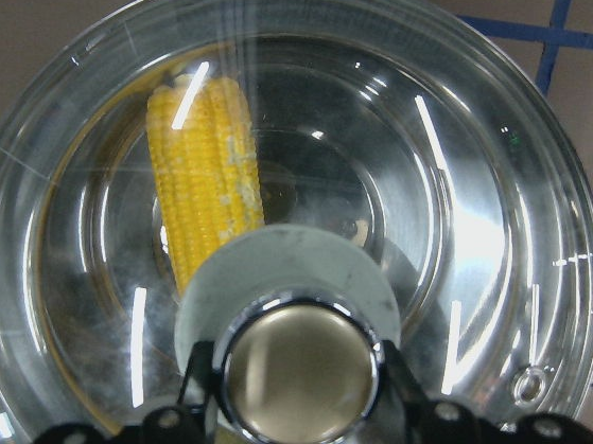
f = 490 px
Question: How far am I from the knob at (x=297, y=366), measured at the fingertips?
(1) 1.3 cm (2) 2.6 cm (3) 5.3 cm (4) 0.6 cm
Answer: (2) 2.6 cm

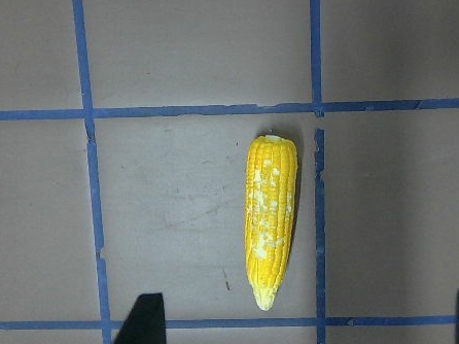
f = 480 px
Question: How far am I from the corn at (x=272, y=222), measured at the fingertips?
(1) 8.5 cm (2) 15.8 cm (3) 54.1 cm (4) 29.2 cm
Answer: (4) 29.2 cm

